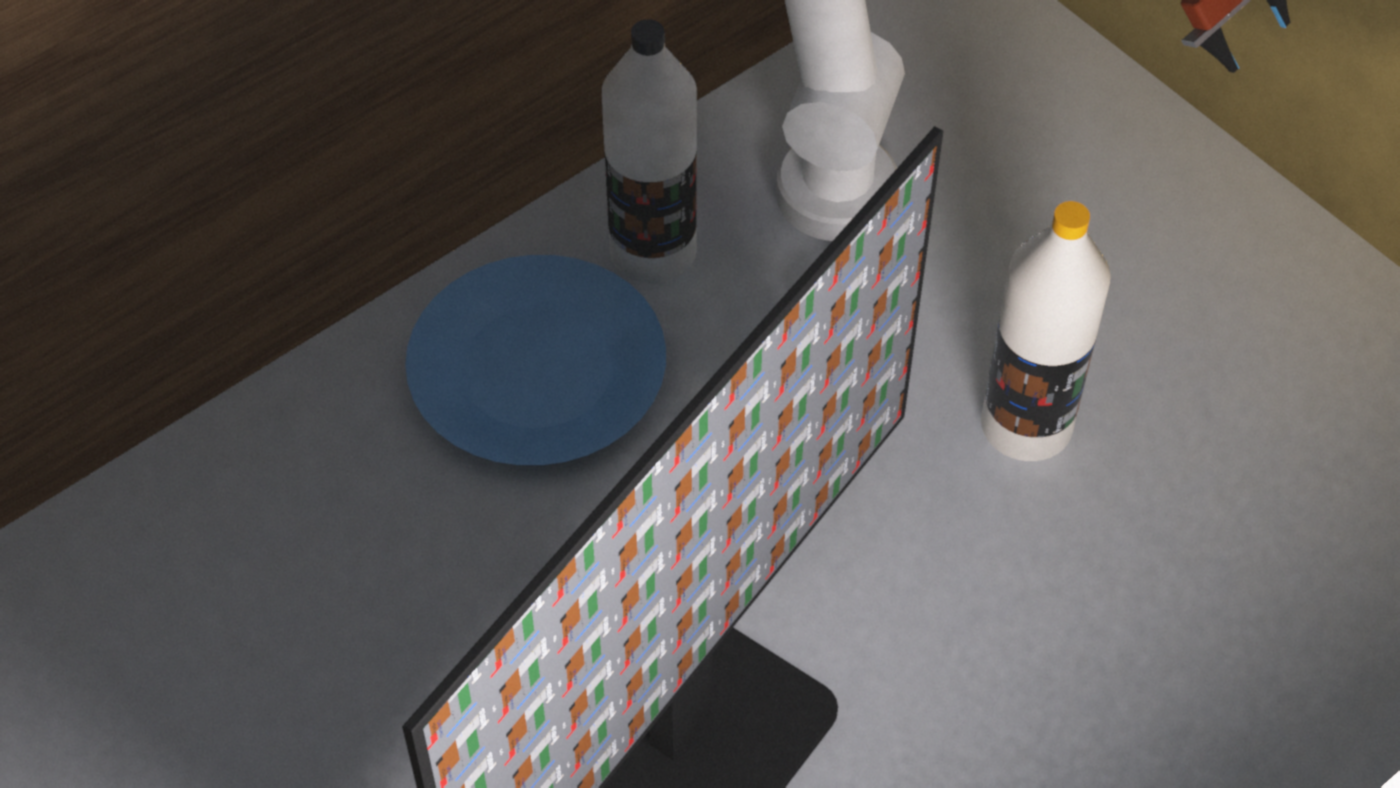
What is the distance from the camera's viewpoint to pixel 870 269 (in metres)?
1.657

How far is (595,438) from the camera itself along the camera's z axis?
2094mm

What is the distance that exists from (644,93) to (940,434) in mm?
430

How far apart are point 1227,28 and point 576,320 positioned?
2.368 ft

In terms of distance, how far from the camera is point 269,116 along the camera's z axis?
221.7 cm

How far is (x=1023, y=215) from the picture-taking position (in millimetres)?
2272

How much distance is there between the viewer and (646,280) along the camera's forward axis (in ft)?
7.276

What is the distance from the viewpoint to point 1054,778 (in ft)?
6.273

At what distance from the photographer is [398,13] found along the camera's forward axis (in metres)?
2.245

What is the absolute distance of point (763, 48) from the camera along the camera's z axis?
2.740 metres

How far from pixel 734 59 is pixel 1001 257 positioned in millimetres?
604

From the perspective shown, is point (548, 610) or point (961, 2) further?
point (961, 2)

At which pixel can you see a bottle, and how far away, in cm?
(1045, 338), 194.2 cm

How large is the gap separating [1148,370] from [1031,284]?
0.301 m

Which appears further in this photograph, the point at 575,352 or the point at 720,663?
the point at 575,352

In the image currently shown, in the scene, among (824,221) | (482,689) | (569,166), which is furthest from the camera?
(569,166)

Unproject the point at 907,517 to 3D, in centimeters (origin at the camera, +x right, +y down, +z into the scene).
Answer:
(19.3, 11.5, 206.3)

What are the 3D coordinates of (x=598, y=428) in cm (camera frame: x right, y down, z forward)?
(-9.6, 3.3, 210.4)
